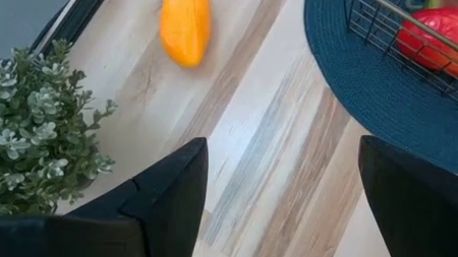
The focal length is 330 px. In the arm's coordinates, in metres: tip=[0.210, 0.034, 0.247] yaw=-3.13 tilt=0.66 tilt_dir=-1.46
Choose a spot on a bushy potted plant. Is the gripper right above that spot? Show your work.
Bushy potted plant: pixel (12, 156)
Going straight down, the gripper lands at: (282, 185)
Gap right in the picture ≈ -0.177 m
Gap up in the picture ≈ 0.012 m
Picture right, in the arm's axes = (cos(yaw), sin(yaw)) = (cos(-3.13), sin(-3.13)) = (-1.000, -0.012)
Picture up, in the arm's axes = (-sin(yaw), cos(yaw)) = (0.012, -1.000)
Move = gap right × picture right + gap up × picture up = -0.177 × (-1.000, -0.012) + 0.012 × (0.012, -1.000) = (0.177, -0.010) m
Goal = tip + move = (0.210, 0.034) + (0.177, -0.010) = (0.387, 0.024) m
Length of the move = √(0.177² + (-0.010)²) = 0.177 m
Lined up (within 0.02 m)? 0.177 ≥ 0.02, so no
